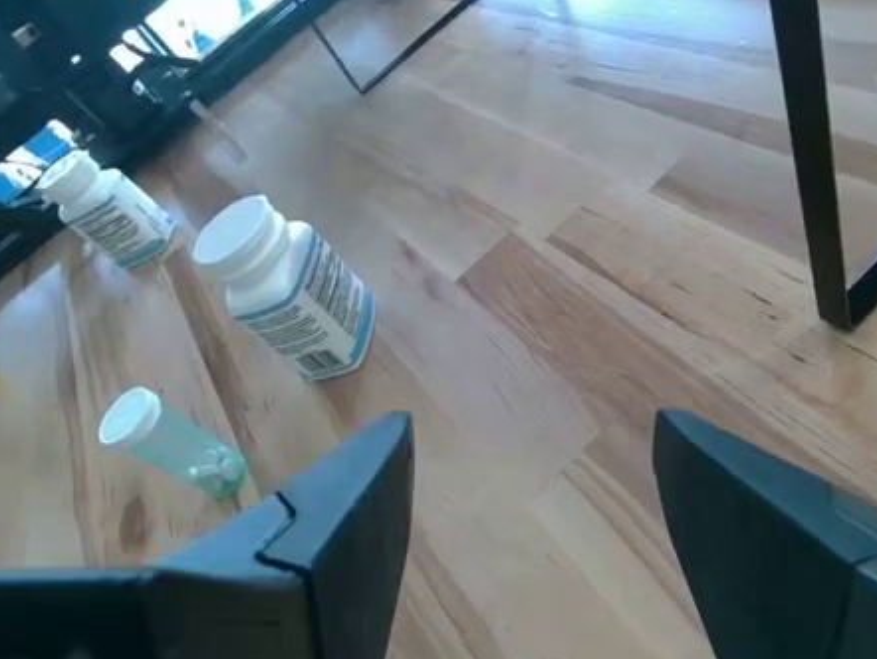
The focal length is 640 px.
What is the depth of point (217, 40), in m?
0.696
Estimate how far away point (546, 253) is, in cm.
30.5
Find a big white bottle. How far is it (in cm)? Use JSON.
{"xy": [296, 294], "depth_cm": 27.7}
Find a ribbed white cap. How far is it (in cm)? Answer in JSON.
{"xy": [235, 235], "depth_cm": 27.0}
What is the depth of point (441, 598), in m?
0.225
